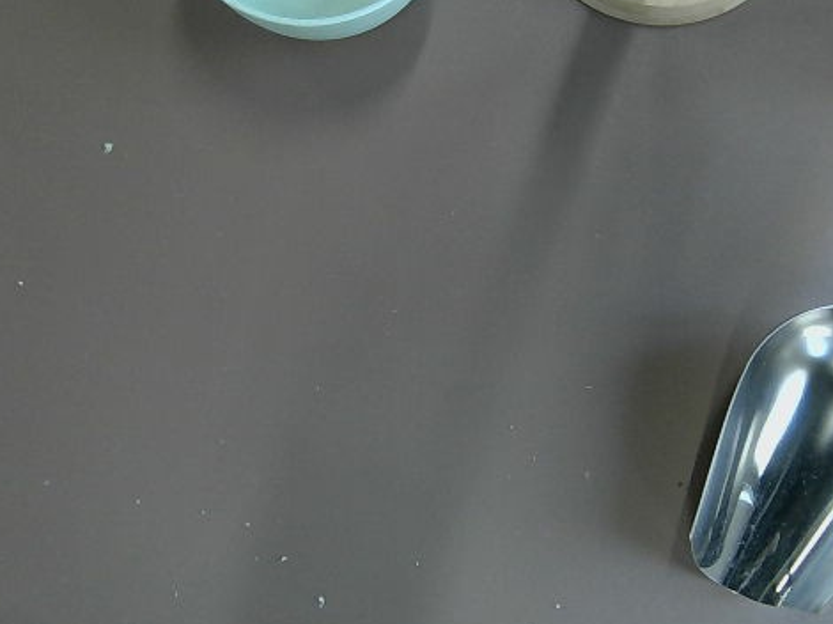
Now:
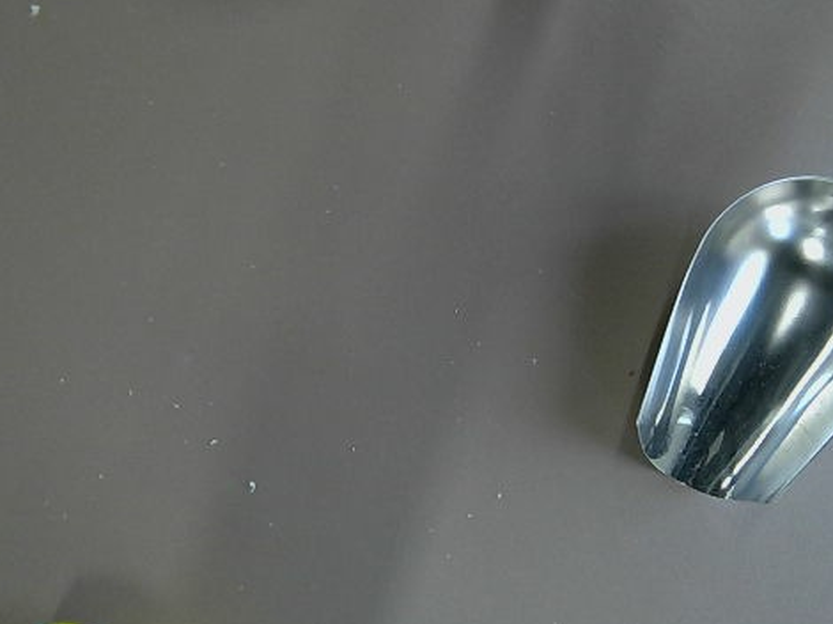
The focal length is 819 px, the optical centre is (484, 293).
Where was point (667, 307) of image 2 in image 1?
[713, 422]
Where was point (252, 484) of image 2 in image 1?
[321, 599]
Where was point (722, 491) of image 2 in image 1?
[773, 600]
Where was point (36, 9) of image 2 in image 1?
[109, 147]
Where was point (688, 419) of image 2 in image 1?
[738, 528]
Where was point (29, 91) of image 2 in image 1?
[104, 224]
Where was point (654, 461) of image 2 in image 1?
[706, 570]
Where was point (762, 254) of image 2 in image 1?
[803, 371]
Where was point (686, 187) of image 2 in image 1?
[725, 303]
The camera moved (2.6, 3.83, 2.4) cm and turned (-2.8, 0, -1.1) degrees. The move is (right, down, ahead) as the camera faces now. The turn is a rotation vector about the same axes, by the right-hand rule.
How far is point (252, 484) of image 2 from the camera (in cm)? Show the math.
In image 1: (321, 599)
Lens distortion: small
Without the rotation = (321, 599) rotated by (2.8, 0, 1.1) degrees = (318, 551)
Shift in y = 551 - 484 = 67 px
Pixels from centre = 551 - 293 = 258 px
Depth = (focal length * move down - pixels from centre * move ahead) / shift = (819 * 3.83 - 258 * 2.4) / 67 = (3136.77 - 619.2) / 67 = 2517.57 / 67 = 37.6 cm
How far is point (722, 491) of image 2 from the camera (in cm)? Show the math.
In image 1: (773, 600)
Lens distortion: small
Without the rotation = (773, 600) rotated by (2.8, 0, 1.1) degrees = (763, 560)
Shift in y = 560 - 491 = 69 px
Pixels from centre = 560 - 293 = 267 px
Depth = (focal length * move down - pixels from centre * move ahead) / shift = (819 * 3.83 - 267 * 2.4) / 69 = (3136.77 - 640.8) / 69 = 2495.97 / 69 = 36.2 cm
